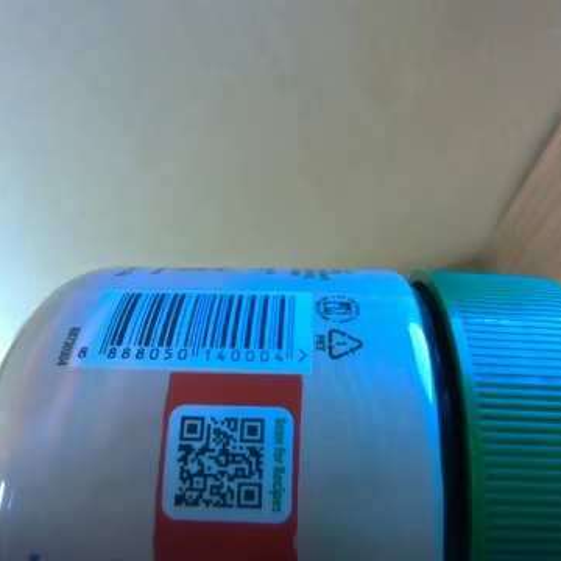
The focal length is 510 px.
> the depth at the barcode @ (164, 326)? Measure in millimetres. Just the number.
70
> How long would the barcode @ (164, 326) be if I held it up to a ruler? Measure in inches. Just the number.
1.2
